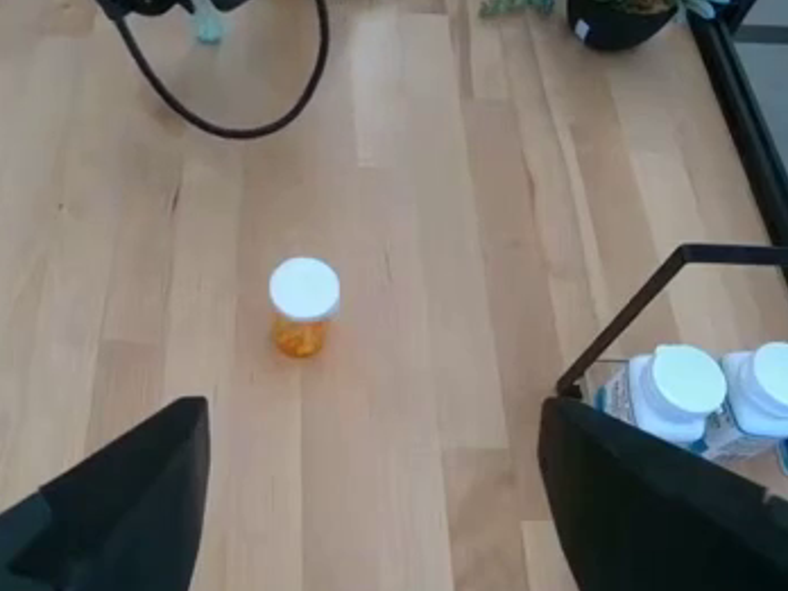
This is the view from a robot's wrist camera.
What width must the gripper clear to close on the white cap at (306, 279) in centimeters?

4.4 cm

